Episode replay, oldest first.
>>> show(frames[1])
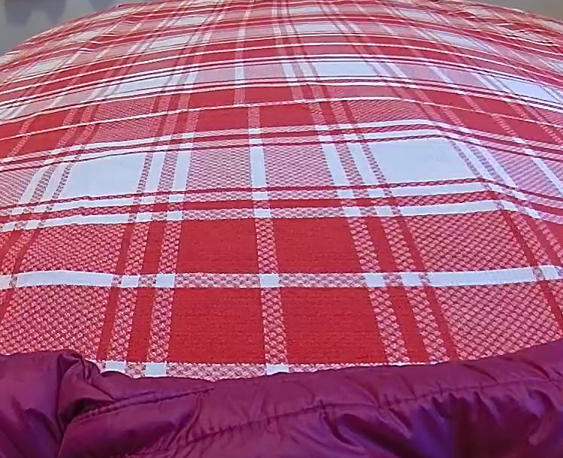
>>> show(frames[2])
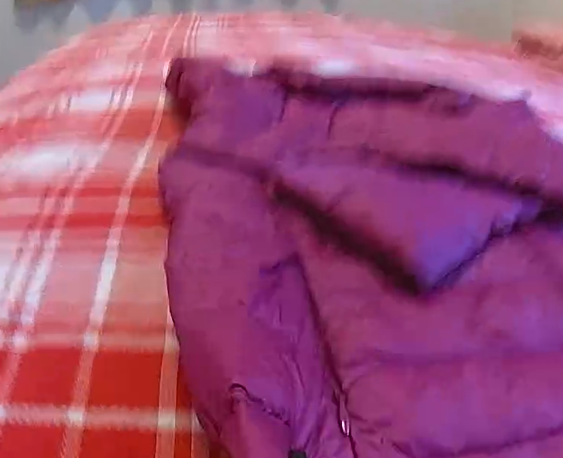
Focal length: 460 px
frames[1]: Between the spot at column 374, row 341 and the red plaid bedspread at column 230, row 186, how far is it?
I'd say 10.6 cm.
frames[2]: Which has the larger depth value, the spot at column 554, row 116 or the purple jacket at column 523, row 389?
Probably the spot at column 554, row 116.
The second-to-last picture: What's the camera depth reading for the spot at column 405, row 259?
About 16.9 cm.
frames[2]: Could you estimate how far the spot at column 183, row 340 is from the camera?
Close to 16.7 cm.
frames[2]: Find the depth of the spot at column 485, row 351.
The camera is 19.4 cm from the spot at column 485, row 351.
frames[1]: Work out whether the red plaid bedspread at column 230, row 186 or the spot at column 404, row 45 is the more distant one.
The spot at column 404, row 45 sits farther back.
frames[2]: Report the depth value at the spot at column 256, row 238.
It's about 23.9 cm away.
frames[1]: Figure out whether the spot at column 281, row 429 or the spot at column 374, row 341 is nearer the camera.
It looks like the spot at column 281, row 429 is nearer.
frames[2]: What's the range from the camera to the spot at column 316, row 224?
I'd estimate 26.5 cm.
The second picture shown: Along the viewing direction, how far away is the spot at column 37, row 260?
It's about 23.9 cm away.
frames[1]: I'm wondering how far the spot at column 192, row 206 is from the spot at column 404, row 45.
roughly 33.6 cm
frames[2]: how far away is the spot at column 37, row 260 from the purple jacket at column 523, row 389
My estimate is 26.0 cm.
